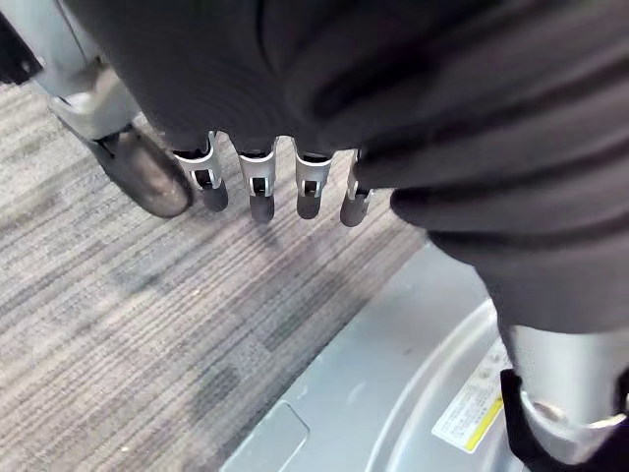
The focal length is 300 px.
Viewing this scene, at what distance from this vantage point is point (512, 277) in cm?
6.8

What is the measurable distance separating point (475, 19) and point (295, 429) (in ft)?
1.24

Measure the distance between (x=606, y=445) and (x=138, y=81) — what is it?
0.21 metres

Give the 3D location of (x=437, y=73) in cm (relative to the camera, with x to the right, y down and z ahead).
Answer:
(1.8, -2.8, 4.8)

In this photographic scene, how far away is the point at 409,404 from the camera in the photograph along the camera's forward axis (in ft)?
0.77

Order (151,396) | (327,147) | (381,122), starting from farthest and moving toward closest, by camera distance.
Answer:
(151,396) > (327,147) > (381,122)

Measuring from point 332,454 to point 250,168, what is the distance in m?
0.24

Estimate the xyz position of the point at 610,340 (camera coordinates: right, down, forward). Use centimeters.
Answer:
(7.8, 2.6, 8.1)

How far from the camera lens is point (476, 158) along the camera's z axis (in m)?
0.05

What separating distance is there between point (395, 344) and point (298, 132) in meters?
0.27

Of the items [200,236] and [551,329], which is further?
[200,236]

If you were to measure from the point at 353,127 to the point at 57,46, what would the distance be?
0.753ft

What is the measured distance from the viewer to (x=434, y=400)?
0.22m

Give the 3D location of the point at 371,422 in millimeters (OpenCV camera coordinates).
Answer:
(40, 149, 251)

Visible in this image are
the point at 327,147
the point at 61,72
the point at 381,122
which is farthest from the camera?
the point at 61,72

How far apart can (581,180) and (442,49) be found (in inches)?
1.22

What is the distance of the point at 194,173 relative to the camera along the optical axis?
0.495 feet

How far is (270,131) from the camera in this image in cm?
8.4

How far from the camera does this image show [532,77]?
45mm

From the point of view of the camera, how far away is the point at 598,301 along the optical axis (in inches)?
2.49

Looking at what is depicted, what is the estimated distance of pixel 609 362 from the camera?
0.282ft

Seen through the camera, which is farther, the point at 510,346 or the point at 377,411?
the point at 377,411

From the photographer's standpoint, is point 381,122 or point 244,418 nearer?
point 381,122
